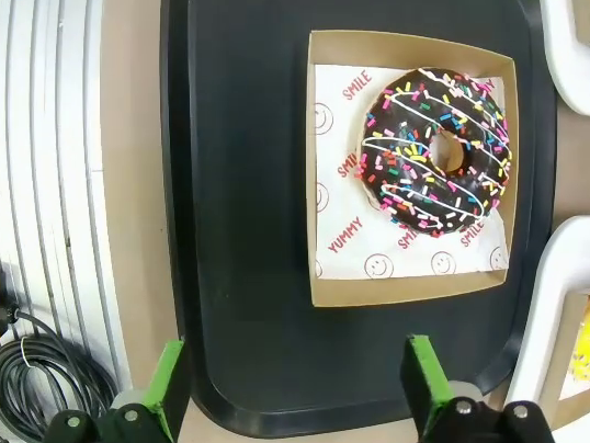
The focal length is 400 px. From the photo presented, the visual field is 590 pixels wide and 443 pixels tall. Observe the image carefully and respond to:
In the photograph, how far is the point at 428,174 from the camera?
196 millimetres

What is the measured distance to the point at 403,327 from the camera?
23.4cm

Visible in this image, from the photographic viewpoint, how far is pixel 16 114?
0.268 meters

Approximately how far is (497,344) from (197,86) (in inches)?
9.95

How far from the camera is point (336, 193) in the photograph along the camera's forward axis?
0.216 m

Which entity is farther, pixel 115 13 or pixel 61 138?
pixel 61 138

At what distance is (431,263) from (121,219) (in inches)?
7.22

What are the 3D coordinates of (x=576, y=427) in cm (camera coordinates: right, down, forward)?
(27.1, 19.2, 27.6)

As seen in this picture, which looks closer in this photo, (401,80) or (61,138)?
(401,80)

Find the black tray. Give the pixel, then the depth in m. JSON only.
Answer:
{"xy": [239, 228], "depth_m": 0.219}

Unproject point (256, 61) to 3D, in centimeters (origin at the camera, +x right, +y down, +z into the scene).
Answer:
(-2.0, -8.6, 20.3)

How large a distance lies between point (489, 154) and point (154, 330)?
218 mm

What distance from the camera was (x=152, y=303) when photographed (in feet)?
0.736

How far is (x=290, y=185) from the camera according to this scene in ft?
0.707

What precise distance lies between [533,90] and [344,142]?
0.130m

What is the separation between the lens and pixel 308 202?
0.210 metres

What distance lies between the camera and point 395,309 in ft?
0.759
